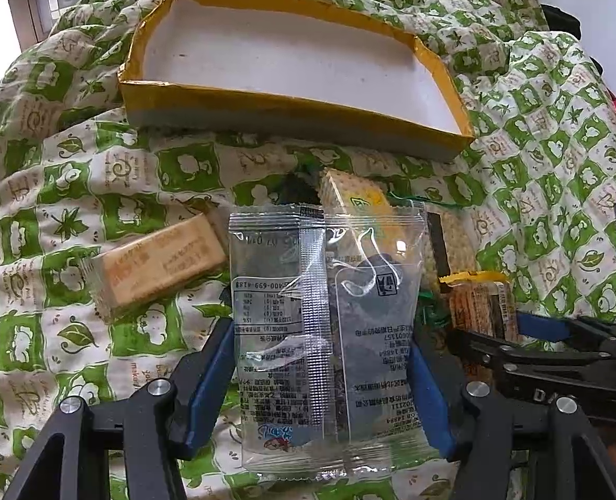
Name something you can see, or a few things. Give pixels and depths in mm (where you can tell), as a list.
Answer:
- tan wafer pack (160, 266): 172 mm
- green-and-white patterned cloth (34, 193)
- clear snack packet (325, 340)
- empty yellow-rimmed box (149, 89): 166 mm

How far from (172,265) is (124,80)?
0.420 feet

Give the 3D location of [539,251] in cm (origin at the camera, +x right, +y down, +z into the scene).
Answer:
(22.8, 0.3, 25.6)

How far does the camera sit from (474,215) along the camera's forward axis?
0.257 m

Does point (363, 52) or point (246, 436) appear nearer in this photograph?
point (246, 436)

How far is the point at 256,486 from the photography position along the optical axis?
131mm

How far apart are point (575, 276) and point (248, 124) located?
11.77 inches

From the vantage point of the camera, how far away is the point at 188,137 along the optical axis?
21.0 centimetres

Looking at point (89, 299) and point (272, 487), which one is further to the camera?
point (89, 299)

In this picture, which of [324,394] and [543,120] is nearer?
[324,394]

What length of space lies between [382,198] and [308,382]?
5.66 inches

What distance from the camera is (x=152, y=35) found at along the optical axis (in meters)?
0.212

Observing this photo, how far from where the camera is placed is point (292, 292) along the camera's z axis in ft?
0.360

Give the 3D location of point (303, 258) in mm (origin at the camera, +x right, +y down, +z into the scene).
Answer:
(-2, 3, 115)

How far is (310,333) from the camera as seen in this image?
0.102 metres

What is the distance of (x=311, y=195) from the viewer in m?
0.213

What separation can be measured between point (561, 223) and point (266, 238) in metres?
0.304

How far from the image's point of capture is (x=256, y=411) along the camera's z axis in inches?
3.80
